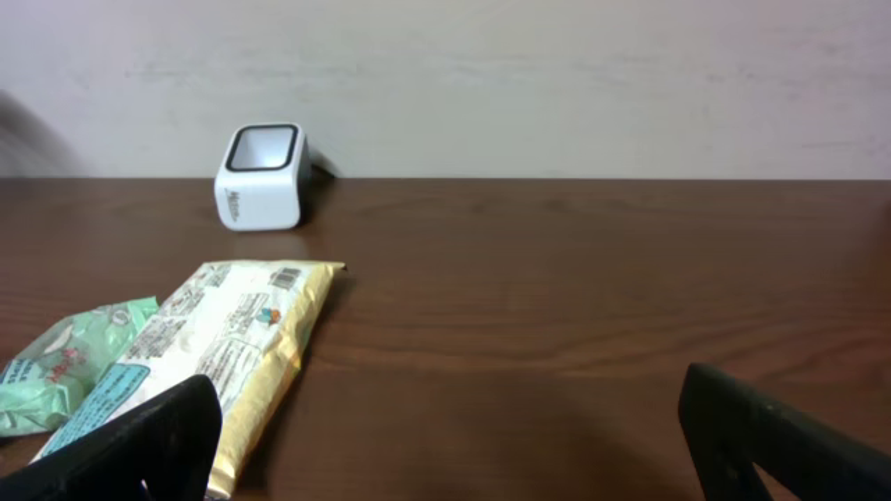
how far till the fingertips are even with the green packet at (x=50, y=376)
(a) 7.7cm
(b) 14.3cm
(b)
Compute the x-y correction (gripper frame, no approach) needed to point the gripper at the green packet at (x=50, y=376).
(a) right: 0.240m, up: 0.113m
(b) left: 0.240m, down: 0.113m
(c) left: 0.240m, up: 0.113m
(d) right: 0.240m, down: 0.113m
(b)
